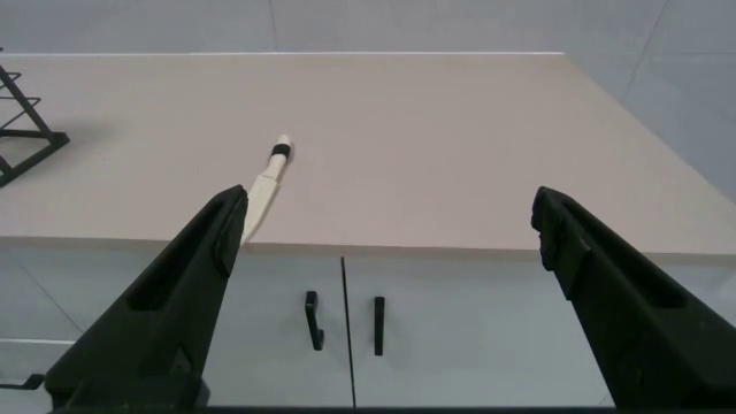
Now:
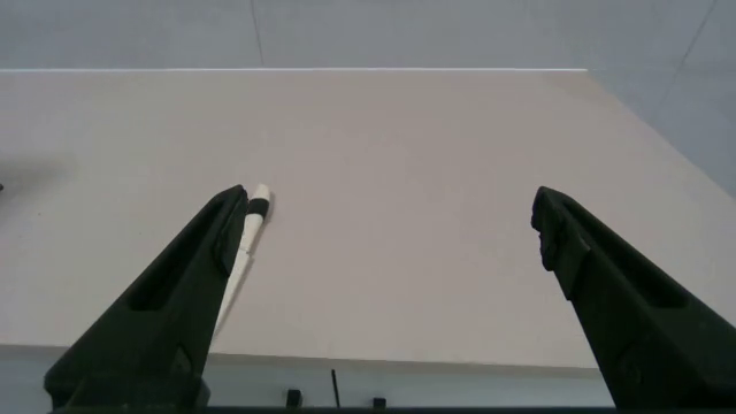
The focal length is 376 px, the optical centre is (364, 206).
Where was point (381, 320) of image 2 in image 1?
[383, 222]
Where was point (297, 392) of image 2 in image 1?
[313, 294]
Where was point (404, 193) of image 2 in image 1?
[401, 141]
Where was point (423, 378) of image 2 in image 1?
[417, 272]
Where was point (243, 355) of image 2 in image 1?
[276, 244]
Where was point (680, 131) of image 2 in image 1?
[650, 112]
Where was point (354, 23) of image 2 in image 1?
[358, 15]
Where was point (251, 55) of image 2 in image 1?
[266, 45]
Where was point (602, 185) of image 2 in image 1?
[565, 135]
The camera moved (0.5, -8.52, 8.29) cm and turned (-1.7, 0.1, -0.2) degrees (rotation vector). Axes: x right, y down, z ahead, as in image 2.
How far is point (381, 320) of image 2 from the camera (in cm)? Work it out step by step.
In image 1: (383, 222)
Lens distortion: small
Without the rotation = (383, 222) rotated by (1.7, -0.1, 0.2) degrees = (382, 211)
Shift in y = 211 − 320 = -109 px
Pixels from centre = 211 − 206 = 5 px
Depth = (focal length × move down − pixels from centre × move ahead) / shift = (376 × (-8.52) − 5 × 8.29) / (-109) = (-3203.52 − 41.45) / (-109) = -3244.97 / (-109) = 29.8 cm
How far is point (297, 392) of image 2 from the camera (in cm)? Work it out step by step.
In image 1: (313, 294)
Lens distortion: small
Without the rotation = (313, 294) rotated by (1.7, -0.1, 0.2) degrees = (312, 282)
Shift in y = 282 − 392 = -110 px
Pixels from centre = 282 − 206 = 76 px
Depth = (focal length × move down − pixels from centre × move ahead) / shift = (376 × (-8.52) − 76 × 8.29) / (-110) = (-3203.52 − 630.04) / (-110) = -3833.56 / (-110) = 34.9 cm
